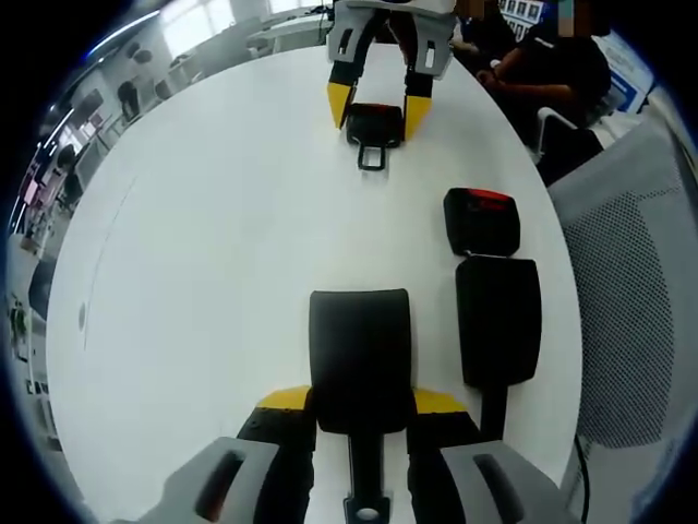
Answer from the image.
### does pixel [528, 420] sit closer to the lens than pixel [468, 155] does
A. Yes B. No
A. Yes

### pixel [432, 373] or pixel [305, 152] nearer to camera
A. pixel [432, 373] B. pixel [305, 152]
A. pixel [432, 373]

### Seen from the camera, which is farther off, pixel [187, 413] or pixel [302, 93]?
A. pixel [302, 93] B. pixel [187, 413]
A. pixel [302, 93]

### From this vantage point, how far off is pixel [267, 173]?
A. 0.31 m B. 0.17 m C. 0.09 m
B. 0.17 m

